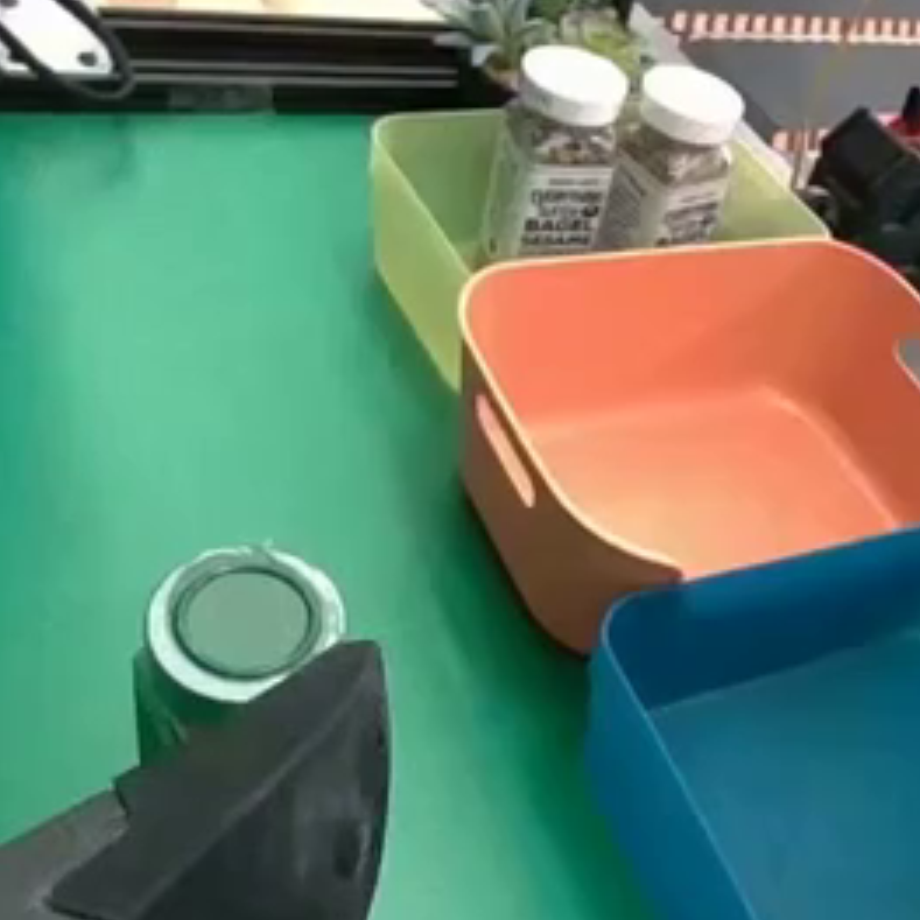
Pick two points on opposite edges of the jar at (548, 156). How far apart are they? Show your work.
True size ≈ 4.9 cm
Opposite edges: (499, 147), (609, 169)
Apparent size = √((609 - 499)² + (169 - 147)²) = 112 px
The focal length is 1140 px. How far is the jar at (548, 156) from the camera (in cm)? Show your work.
Depth = focal length × true size / apparent size = 1140 × 4.9 / 112 = 49.9 cm
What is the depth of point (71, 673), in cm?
35.6
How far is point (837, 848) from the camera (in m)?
0.378
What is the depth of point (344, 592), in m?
0.403
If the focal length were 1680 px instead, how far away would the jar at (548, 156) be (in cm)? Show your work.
Depth = focal length × true size / apparent size = 1680 × 4.9 / 112 = 73.5 cm
